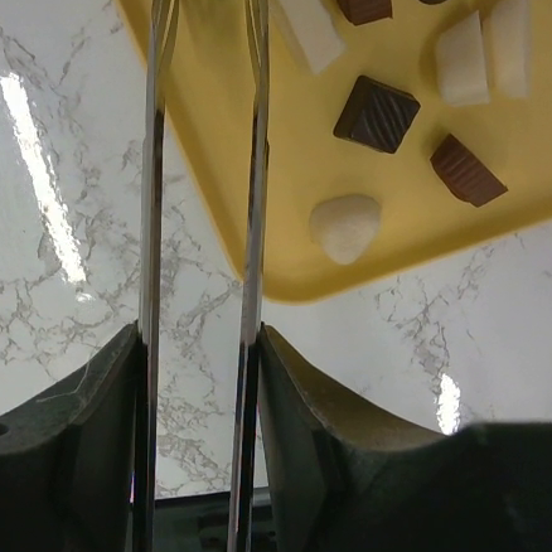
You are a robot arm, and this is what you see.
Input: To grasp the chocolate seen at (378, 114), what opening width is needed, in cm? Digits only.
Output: 2.7
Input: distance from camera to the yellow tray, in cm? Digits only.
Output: 22.1
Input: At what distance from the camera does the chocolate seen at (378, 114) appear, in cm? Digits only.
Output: 20.1
